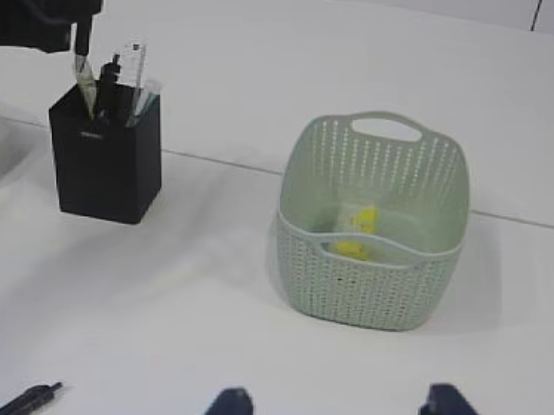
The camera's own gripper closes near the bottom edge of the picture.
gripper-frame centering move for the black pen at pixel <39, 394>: Left by 19.4 centimetres, down by 21.9 centimetres.
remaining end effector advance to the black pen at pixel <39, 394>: 31.8 centimetres.
